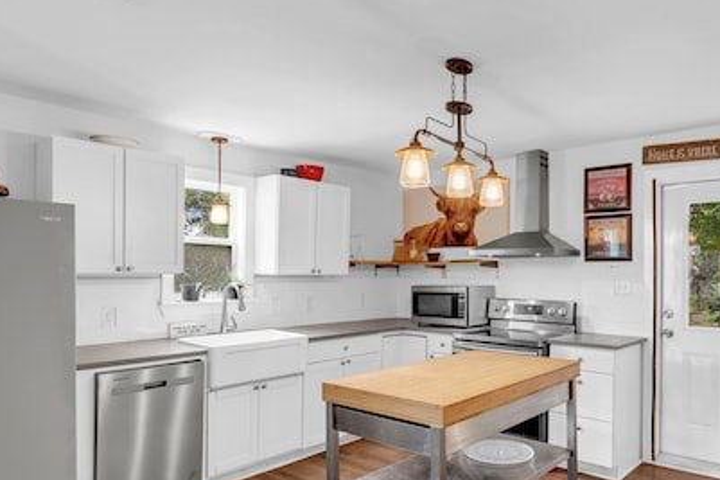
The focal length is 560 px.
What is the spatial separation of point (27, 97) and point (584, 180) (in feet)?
12.5

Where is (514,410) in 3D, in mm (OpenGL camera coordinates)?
(672, -742, -2372)

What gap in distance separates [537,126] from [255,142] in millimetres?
2081

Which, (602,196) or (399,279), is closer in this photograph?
(602,196)

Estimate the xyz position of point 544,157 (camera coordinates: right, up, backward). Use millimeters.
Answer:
(1492, 657, -4495)

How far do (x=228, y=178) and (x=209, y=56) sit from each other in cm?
175

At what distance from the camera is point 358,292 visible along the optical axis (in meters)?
5.41

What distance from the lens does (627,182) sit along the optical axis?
4118mm

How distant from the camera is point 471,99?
3.27 m

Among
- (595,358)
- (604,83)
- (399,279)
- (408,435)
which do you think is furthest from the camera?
(399,279)

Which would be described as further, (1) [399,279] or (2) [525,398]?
(1) [399,279]

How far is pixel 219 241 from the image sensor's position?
14.4 ft

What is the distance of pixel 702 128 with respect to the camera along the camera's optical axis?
3781 millimetres

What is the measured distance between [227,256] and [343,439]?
5.72 feet

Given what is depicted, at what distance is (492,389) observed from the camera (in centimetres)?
217

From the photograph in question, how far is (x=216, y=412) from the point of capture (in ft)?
11.5

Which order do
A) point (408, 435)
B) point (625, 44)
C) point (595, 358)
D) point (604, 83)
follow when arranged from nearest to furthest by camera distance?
point (408, 435)
point (625, 44)
point (604, 83)
point (595, 358)

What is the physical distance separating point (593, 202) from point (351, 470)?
106 inches

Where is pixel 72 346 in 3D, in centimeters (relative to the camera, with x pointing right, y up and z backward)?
(-137, -51, -276)

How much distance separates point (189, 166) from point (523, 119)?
236 cm

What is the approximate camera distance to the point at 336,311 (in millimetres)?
5184

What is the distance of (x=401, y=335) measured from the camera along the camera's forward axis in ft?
15.7

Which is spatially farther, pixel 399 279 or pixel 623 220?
pixel 399 279
